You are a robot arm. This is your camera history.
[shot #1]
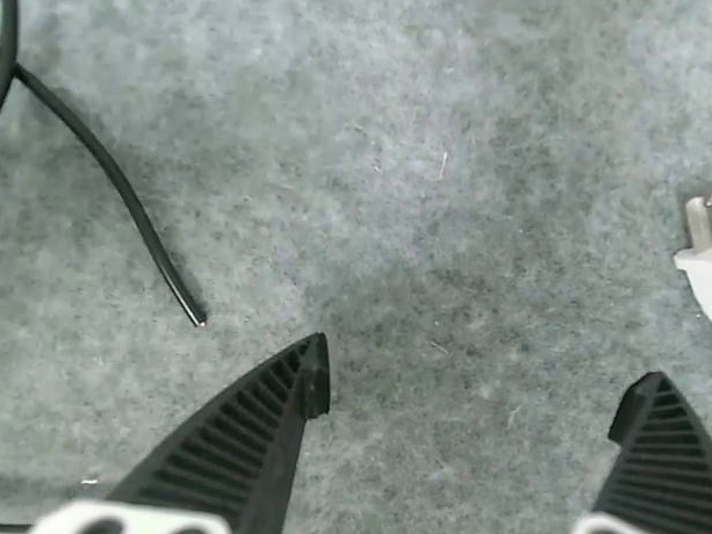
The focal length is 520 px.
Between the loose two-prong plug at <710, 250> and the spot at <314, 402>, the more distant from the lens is the loose two-prong plug at <710, 250>.
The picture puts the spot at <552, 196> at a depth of 15.0cm.
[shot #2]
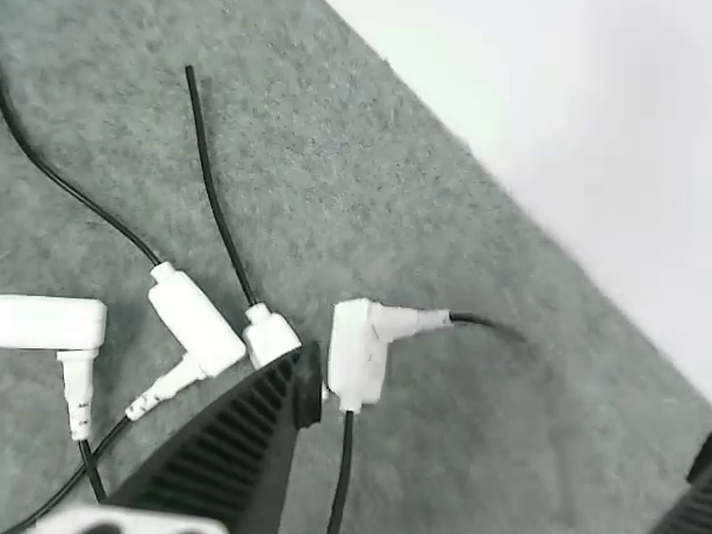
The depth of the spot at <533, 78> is 29.8cm.
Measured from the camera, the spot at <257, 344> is 24.8cm away.
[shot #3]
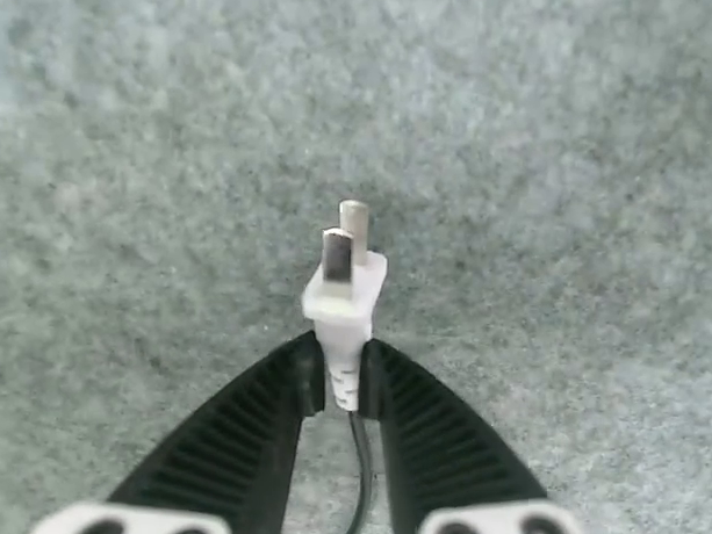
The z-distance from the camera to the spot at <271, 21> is 10.8cm.
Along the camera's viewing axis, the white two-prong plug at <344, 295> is 11.6cm out.
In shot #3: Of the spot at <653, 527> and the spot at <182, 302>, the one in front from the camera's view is the spot at <182, 302>.
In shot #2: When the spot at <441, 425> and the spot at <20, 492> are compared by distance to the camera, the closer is the spot at <20, 492>.
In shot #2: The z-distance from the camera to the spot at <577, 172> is 32.9cm.
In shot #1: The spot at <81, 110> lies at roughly 14.0cm from the camera.
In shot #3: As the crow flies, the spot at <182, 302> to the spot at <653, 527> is 16.9cm.
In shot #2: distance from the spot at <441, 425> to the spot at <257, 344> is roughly 12.8cm
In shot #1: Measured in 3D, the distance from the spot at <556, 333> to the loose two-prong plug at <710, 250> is 4.8cm.
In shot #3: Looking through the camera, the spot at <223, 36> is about 10.9cm away.
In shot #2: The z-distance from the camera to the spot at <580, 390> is 35.2cm.
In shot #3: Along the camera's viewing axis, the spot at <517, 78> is 11.3cm out.
